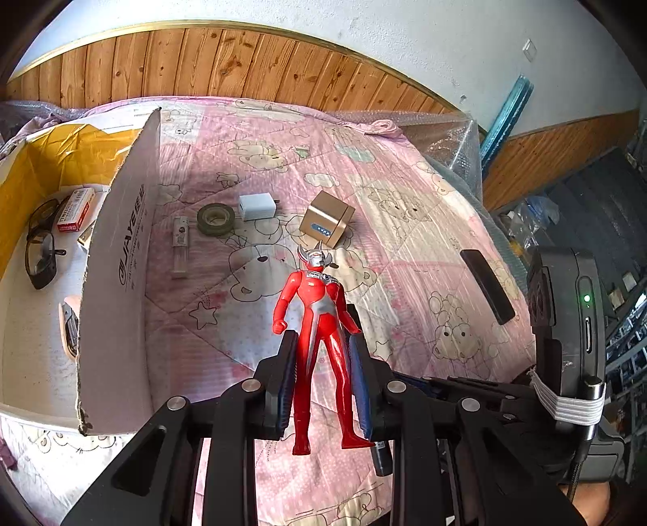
Which one's further back, the surface at (x=121, y=170) or the surface at (x=235, y=183)?
surface at (x=235, y=183)
How far is the surface at (x=341, y=246) from the surface at (x=360, y=341) (millimeters)? Just the number.
231
camera to the surface at (x=341, y=246) distance pls
(in millimeters) Just the number.
332
Is it the case that the surface at (x=390, y=380) is closer to the camera than the surface at (x=412, y=101)?
yep
Looking at this photo, what's the depth of the surface at (x=286, y=385) (millimeters)? Just the number.
82
what depth is the surface at (x=360, y=341) at
(in millimeters) Just the number.
110
What's the as-the-crow-flies distance from the surface at (x=412, y=101) to the surface at (x=121, y=170) (millimeters)? Just the number.
829
